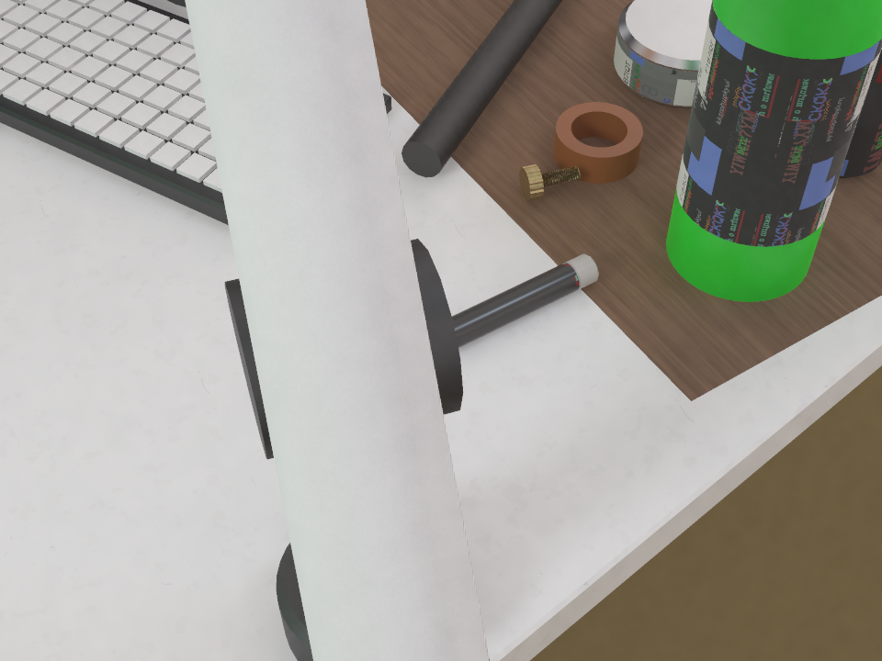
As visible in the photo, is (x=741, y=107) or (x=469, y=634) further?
(x=741, y=107)

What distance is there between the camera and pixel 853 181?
2.168 feet

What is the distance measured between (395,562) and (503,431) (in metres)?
0.285

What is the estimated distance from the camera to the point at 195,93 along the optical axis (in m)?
0.691

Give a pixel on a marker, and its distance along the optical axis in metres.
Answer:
[524,298], 0.584 metres

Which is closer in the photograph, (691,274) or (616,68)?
(691,274)

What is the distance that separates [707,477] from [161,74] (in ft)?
1.323

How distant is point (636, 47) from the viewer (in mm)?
691

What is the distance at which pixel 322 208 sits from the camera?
26.3 cm

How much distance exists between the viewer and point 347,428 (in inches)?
10.40

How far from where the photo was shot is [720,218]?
566 mm

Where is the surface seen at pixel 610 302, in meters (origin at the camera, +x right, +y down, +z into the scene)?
(0.087, -0.014, 0.601)

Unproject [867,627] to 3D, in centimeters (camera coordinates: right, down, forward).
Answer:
(42.6, 29.6, 116.6)

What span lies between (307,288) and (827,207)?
38.2cm

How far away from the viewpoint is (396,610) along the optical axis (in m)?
0.267

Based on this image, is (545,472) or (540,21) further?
(540,21)

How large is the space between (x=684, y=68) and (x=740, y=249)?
15.4cm

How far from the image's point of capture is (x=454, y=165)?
67.3cm
